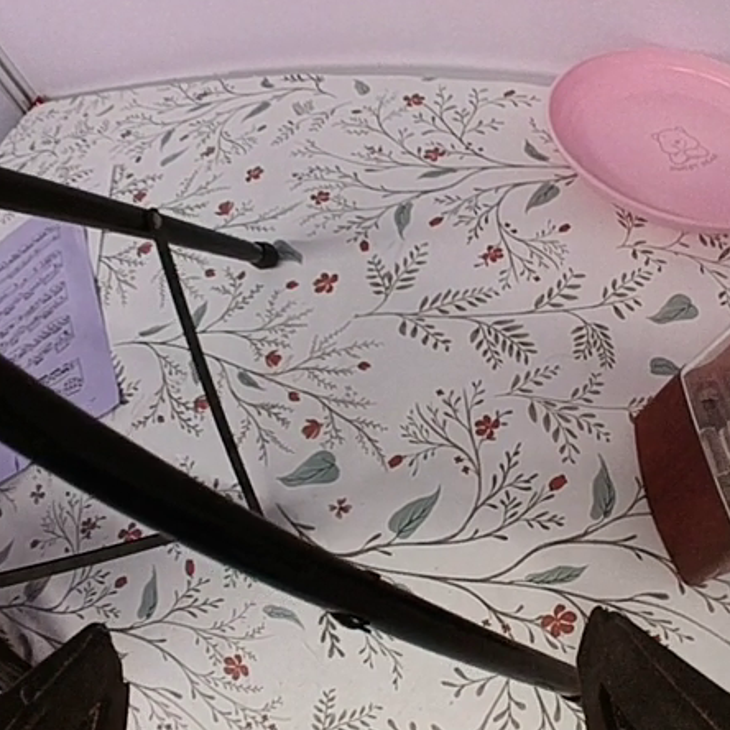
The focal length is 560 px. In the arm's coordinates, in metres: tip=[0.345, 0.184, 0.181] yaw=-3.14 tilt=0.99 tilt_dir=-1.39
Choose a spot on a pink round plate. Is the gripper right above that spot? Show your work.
Pink round plate: at (674, 133)
Where the gripper would land: (450, 657)
Error right in the picture ≈ 0.206 m
Error up in the picture ≈ 0.311 m
Picture right, in the arm's axes = (cos(yaw), sin(yaw)) = (cos(-3.14), sin(-3.14)) = (-1.000, -0.002)
Picture up, in the arm's axes = (-sin(yaw), cos(yaw)) = (0.002, -1.000)
Move = error right × picture right + error up × picture up = 0.206 × (-1.000, -0.002) + 0.311 × (0.002, -1.000) = (-0.205, -0.311) m
Goal = tip + move = (0.345, 0.184) + (-0.205, -0.311) = (0.140, -0.127) m
Distance to move = √((-0.205)² + (-0.311)²) = 0.372 m
Lined up (within 0.02 m)? 0.372 ≥ 0.02, so no
